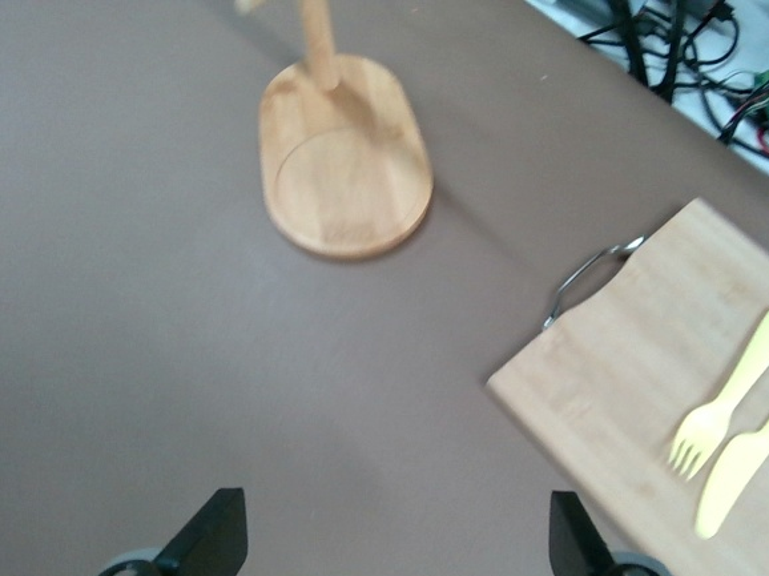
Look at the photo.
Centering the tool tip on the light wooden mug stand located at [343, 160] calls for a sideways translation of 6.3 cm to the left.
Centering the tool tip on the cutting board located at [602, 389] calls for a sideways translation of 12.9 cm to the right.
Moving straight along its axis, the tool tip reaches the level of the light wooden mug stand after 28.9 cm.
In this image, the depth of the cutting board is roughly 35.5 cm.
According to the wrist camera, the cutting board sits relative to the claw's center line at 0.1 cm up.
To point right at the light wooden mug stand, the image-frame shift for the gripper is up.
